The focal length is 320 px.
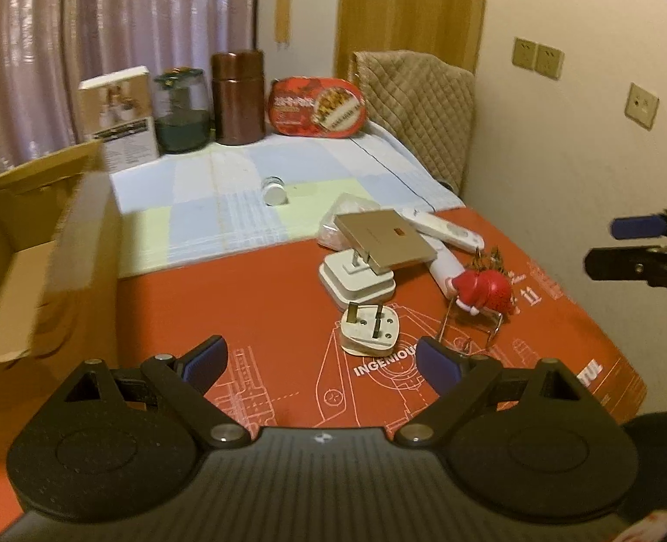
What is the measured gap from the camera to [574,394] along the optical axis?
2.52 inches

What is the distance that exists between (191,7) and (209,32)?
0.509 ft

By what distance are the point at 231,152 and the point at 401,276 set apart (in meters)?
0.423

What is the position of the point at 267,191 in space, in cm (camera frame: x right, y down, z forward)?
(-8.9, -10.8, 42.6)

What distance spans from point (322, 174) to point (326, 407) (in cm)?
39.2

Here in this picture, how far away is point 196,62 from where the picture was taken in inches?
43.69

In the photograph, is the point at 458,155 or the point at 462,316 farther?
the point at 458,155

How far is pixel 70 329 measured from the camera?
5.86 inches

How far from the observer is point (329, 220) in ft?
1.221

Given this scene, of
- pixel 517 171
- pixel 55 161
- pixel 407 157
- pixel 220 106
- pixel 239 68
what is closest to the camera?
pixel 55 161

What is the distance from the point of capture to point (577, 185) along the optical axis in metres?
0.670

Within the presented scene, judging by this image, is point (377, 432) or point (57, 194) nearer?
point (377, 432)

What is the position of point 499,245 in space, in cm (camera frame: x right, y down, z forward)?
(23.6, -3.5, 41.6)

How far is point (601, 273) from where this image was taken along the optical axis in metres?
0.154

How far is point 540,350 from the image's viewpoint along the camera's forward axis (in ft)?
0.926

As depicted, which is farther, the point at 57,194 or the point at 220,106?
the point at 220,106

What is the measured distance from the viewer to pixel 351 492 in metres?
0.044

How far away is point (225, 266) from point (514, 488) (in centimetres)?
34.5

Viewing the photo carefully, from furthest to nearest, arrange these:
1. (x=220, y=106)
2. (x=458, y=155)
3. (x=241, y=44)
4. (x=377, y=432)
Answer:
(x=241, y=44) → (x=458, y=155) → (x=220, y=106) → (x=377, y=432)

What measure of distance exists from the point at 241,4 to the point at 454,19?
943 mm

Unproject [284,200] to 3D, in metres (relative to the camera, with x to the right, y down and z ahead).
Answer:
(-0.071, -0.102, 0.454)

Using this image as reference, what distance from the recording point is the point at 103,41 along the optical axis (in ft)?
2.714

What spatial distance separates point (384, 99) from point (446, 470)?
82.5 cm
